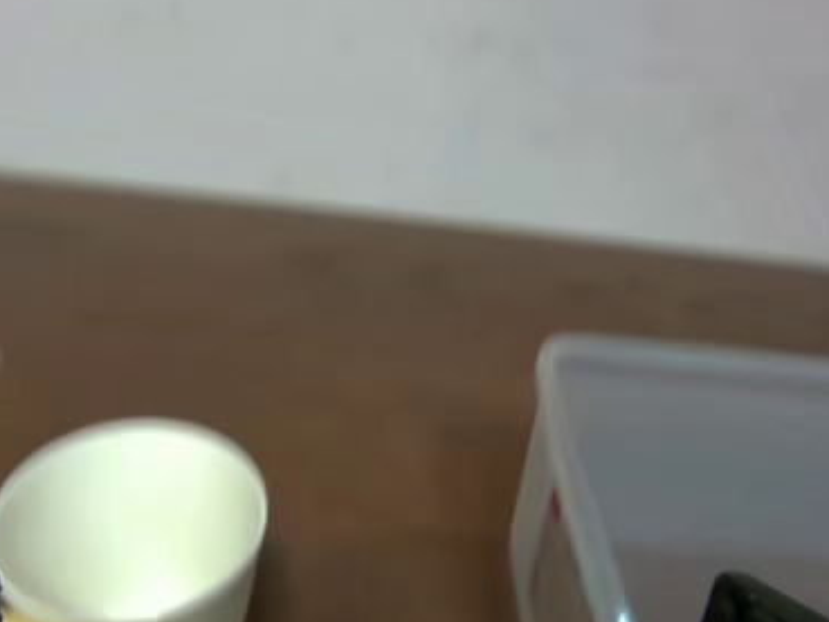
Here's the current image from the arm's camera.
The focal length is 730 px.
If the gripper visits the white cup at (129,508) and then comes home, is the outward part of the trip rightward as seen from the wrist camera?
no
If someone accidentally deleted half the image and the white cup vanished, which half went, right or left?
left
